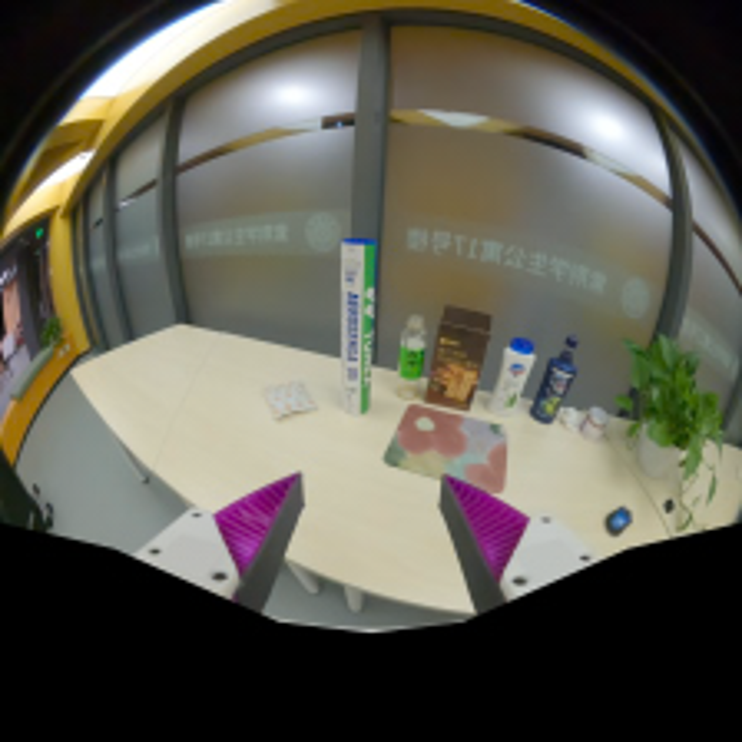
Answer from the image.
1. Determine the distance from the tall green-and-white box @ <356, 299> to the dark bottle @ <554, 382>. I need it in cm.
50cm.
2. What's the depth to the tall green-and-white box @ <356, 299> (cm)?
53cm.
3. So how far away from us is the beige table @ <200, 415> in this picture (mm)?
636mm.
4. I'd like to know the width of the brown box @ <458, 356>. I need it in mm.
106mm.
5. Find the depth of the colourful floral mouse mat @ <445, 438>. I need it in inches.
24in.
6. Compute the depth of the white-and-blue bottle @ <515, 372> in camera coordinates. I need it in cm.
62cm.
